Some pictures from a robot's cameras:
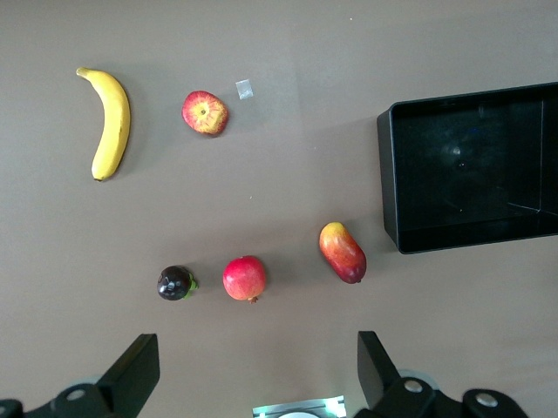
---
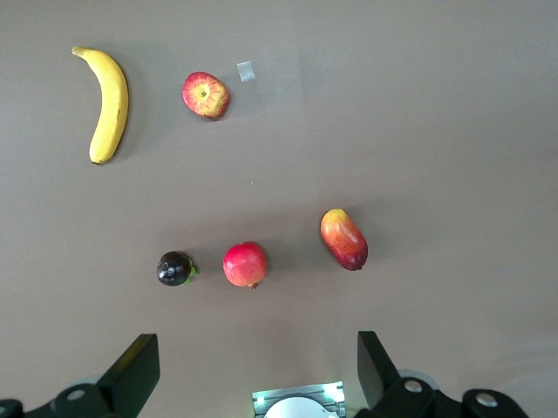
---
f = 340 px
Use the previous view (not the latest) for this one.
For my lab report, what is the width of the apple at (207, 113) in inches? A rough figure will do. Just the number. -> 3
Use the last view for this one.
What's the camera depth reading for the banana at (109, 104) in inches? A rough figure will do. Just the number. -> 22
